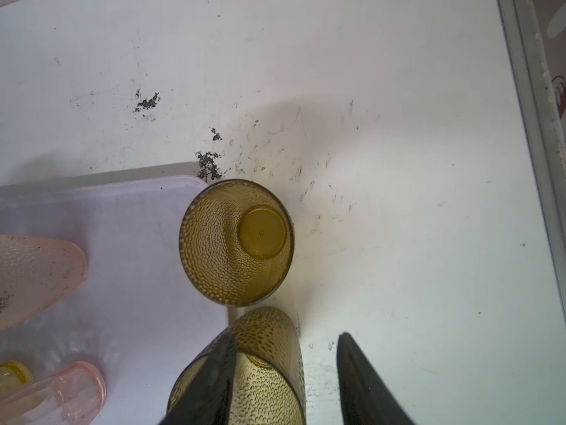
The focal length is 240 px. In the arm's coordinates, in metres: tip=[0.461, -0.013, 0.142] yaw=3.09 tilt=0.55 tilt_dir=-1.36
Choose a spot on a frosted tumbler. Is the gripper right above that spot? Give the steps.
Frosted tumbler: at (10, 275)
Where the gripper would land: (305, 275)
Error right in the picture ≈ -0.207 m
Error up in the picture ≈ 0.010 m
Picture right, in the arm's axes = (cos(yaw), sin(yaw)) = (cos(3.09), sin(3.09)) = (-0.999, 0.052)
Picture up, in the arm's axes = (-sin(yaw), cos(yaw)) = (-0.052, -0.999)
Move = error right × picture right + error up × picture up = -0.207 × (-0.999, 0.052) + 0.010 × (-0.052, -0.999) = (0.206, -0.021) m
Goal = tip + move = (0.461, -0.013) + (0.206, -0.021) = (0.667, -0.034) m
Length of the move = √(0.206² + (-0.021)²) = 0.207 m
Lined up (within 0.02 m)? 0.207 ≥ 0.02, so no
